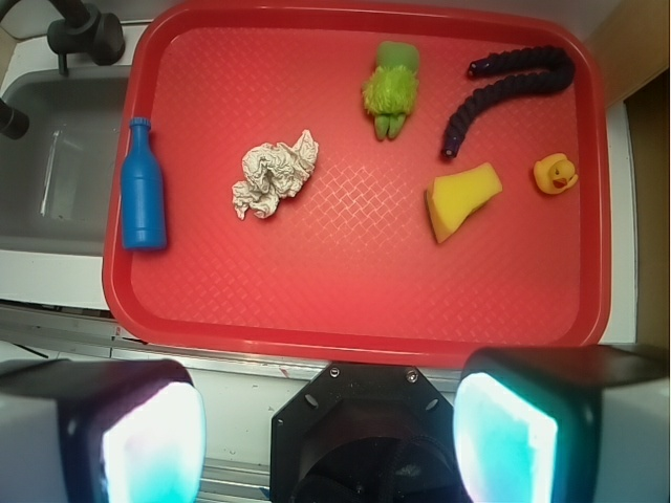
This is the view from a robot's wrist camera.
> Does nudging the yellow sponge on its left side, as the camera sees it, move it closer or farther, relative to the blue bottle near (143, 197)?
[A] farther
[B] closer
A
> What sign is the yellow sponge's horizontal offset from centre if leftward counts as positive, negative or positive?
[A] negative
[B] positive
A
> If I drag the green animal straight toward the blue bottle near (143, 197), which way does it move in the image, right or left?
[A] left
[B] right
A
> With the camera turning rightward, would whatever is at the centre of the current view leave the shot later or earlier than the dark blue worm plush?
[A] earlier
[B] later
A
